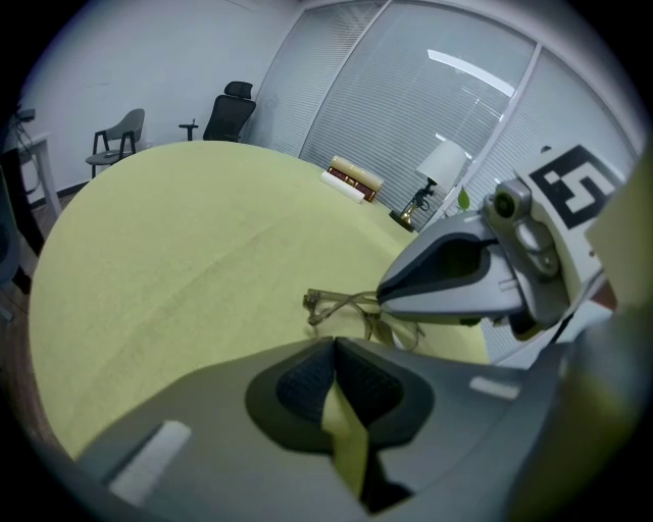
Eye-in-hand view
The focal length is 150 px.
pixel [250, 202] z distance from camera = 207 mm
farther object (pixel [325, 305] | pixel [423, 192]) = Pixel [423, 192]
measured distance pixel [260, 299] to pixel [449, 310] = 138 mm
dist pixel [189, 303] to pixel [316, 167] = 746 mm
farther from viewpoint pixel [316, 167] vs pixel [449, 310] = Pixel [316, 167]
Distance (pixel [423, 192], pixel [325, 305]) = 625 mm
